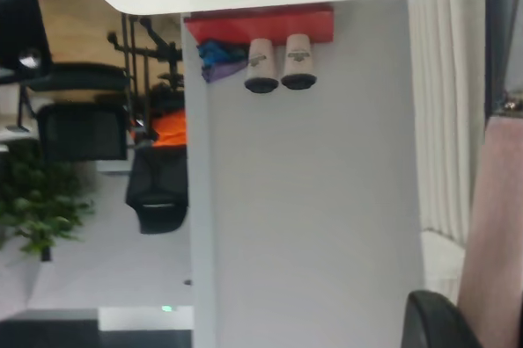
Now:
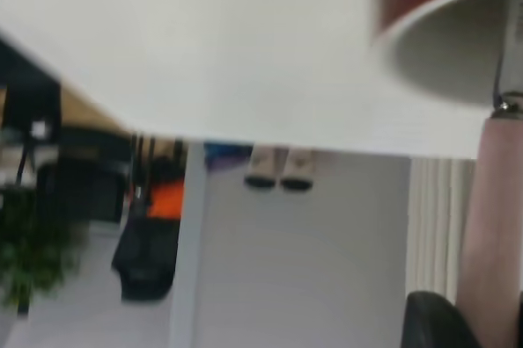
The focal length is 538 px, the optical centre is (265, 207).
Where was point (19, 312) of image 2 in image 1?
[42, 259]
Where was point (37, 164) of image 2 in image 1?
[35, 109]
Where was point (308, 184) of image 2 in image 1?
[311, 80]
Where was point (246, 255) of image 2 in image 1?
[256, 162]
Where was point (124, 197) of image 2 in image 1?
[127, 133]
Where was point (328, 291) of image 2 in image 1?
[342, 187]
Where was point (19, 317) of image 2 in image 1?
[43, 264]
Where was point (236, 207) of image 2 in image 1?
[240, 116]
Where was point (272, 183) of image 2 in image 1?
[274, 83]
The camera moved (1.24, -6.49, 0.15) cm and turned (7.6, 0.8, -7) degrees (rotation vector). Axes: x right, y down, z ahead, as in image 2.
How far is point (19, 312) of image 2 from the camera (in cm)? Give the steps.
Match in image 1: (42, 259)
Lens distortion: small
Corrected for the turn = (42, 259) rotated by (-7.6, -0.8, 7) degrees = (20, 304)
Shift in y = 304 − 312 = -8 px, too small to triangulate
Estimated depth ≈ 483.5 cm
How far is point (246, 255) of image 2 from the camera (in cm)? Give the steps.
Match in image 1: (256, 162)
Lens distortion: small
Corrected for the turn = (256, 162) rotated by (-7.6, -0.8, 7) degrees = (250, 232)
Shift in y = 232 − 255 = -23 px
Pixels from centre = 232 − 207 = 25 px
Depth = (focal length × move down − pixels from centre × move ahead) / shift = (538 × (-6.49) − 25 × 0.15) / (-23) = (-3491.62 − 3.75) / (-23) = -3495.37 / (-23) = 152.0 cm
